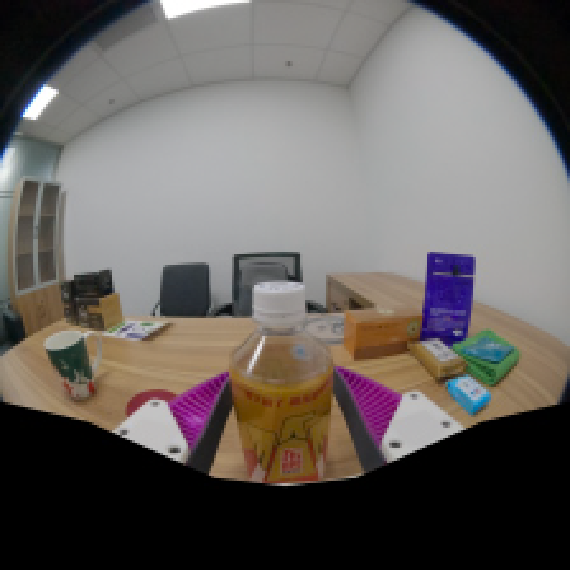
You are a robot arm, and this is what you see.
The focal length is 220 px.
How far does the spot at pixel (337, 222) sit from the wooden counter @ (382, 365)? Roughly is fine. Write numbers in words. five feet
Compute the norm of the vector from the spot at pixel (202, 164) to the spot at pixel (334, 110). Roughly is fine. Write numbers in words. four feet
What's the camera depth reading for the wooden counter @ (382, 365)? Roughly is fine. Write numbers in words. one foot
Q: distance between the spot at pixel (354, 159) and the spot at pixel (288, 141)? Roughly is fine. Write numbers in words. two feet
Need depth of the spot at pixel (212, 171) from the camera. Roughly is fine. Write numbers in words. five feet
For this image, is the spot at pixel (354, 159) less than 2 feet away from the camera? Yes or no? no
Looking at this photo, what's the depth of the spot at pixel (337, 222)? Roughly is fine. Write numbers in words. six feet
what is distance between the spot at pixel (405, 314) and the spot at pixel (212, 171)
Roughly is fine. Write numbers in words. six feet
